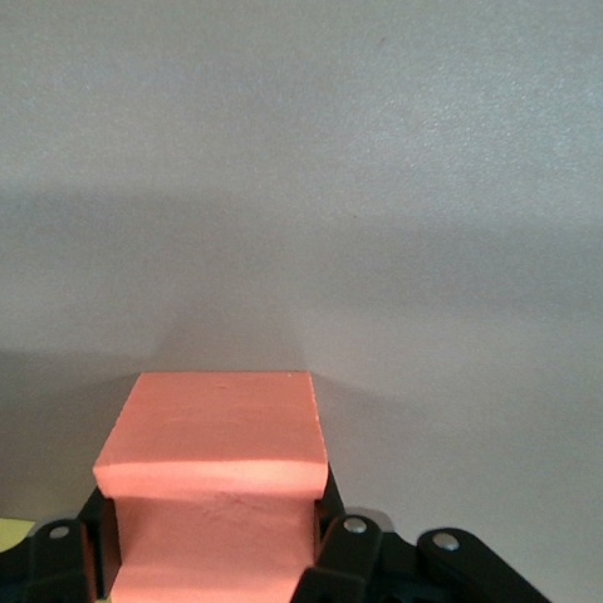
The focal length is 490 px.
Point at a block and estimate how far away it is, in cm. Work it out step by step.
Location: (211, 465)
Opposite edges: (101, 487), (323, 487)
Apparent size = 323 - 101 = 222 px
True size ≈ 5.7 cm
Depth = focal length · true size / apparent size = 490 · 5.7 / 222 = 12.6 cm
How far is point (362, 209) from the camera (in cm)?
16.2
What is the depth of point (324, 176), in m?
0.16
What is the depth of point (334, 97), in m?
0.15
